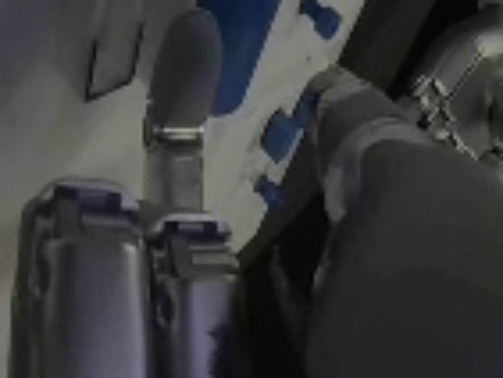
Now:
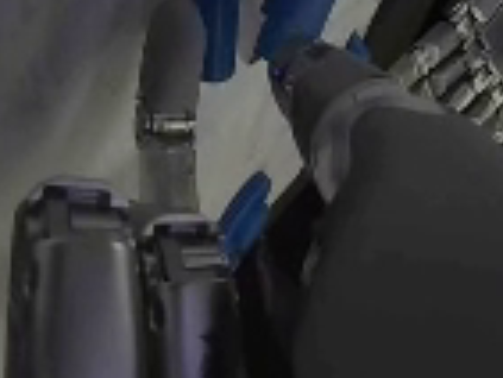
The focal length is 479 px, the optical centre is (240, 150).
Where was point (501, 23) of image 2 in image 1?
[465, 92]
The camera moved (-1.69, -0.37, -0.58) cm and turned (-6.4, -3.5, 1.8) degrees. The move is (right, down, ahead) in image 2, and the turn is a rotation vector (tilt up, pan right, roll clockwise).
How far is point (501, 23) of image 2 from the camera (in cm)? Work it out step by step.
Match in image 1: (465, 92)
Lens distortion: too large to triangulate
Depth ≈ 36.7 cm
